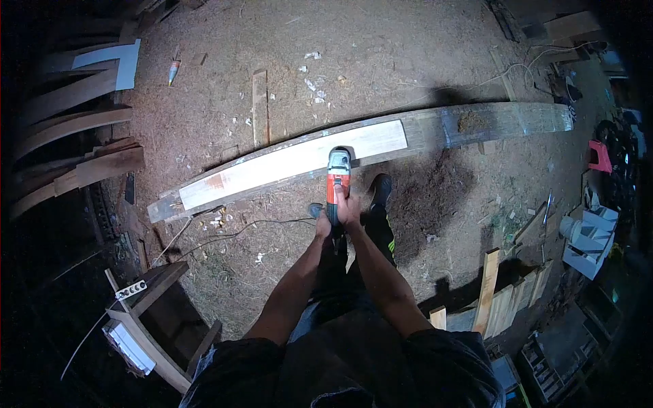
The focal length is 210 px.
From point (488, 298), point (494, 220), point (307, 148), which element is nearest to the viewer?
point (307, 148)

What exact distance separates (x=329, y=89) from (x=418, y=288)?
4.759 ft

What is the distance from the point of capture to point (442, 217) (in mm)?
1223

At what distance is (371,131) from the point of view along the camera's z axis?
606 millimetres

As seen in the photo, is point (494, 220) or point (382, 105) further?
point (494, 220)

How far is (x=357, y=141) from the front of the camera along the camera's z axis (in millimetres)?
617

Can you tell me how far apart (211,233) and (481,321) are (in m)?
1.970

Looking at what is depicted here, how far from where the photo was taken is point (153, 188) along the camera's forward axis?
1204 millimetres

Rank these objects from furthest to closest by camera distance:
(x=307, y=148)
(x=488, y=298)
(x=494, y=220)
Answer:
1. (x=494, y=220)
2. (x=488, y=298)
3. (x=307, y=148)

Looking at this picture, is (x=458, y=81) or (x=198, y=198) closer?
(x=198, y=198)

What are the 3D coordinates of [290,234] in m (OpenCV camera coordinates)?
(-0.258, 0.183, 1.301)

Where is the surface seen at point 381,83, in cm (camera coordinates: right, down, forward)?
(27.2, -67.0, 99.5)

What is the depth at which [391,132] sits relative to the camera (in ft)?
1.985

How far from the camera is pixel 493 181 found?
114.2cm

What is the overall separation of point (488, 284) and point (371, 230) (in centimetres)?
80.0

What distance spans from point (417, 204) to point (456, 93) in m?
0.745

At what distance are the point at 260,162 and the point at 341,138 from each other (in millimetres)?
281

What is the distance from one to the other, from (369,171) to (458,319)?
43.97 inches

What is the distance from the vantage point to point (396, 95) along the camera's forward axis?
3.351 ft

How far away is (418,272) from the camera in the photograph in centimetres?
134.9

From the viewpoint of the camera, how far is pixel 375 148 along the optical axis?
62.1 centimetres

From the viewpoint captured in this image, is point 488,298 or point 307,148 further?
point 488,298

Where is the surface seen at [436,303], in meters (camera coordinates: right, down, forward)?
(0.873, 0.821, 1.459)
